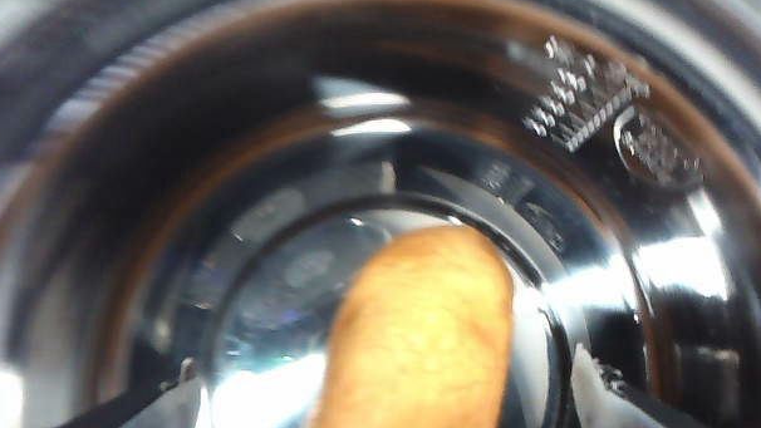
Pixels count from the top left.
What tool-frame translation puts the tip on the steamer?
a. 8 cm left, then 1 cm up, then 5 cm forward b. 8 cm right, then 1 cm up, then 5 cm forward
b. 8 cm right, then 1 cm up, then 5 cm forward
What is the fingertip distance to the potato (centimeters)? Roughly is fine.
1 cm.
